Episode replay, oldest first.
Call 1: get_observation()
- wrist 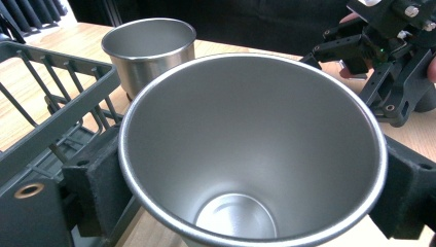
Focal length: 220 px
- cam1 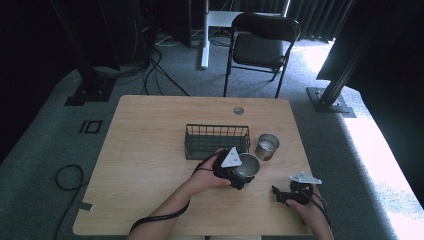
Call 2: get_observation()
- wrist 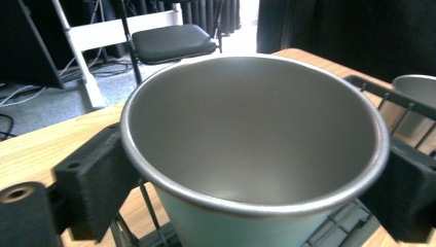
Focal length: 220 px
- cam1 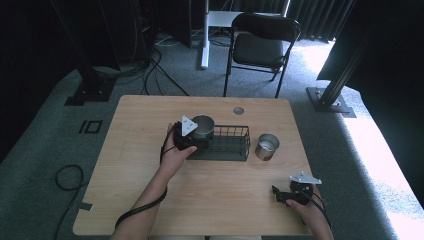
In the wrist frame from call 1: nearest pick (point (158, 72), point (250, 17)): Point (158, 72)
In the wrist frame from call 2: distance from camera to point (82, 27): 140.3 cm
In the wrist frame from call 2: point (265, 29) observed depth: 132.2 cm
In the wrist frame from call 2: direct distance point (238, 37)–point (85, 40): 140.7 cm
